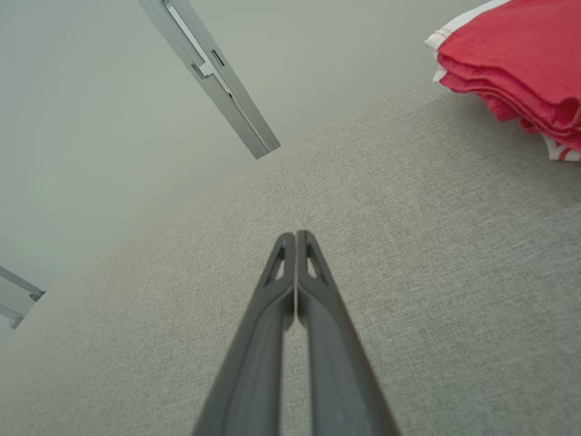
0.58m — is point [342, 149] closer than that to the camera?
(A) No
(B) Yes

(B)

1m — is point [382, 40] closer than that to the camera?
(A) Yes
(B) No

(A)

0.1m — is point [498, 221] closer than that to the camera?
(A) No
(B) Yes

(A)

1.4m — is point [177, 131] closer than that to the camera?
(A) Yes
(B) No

(A)

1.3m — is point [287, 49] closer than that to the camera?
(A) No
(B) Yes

(B)

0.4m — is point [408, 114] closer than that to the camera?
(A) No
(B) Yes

(B)

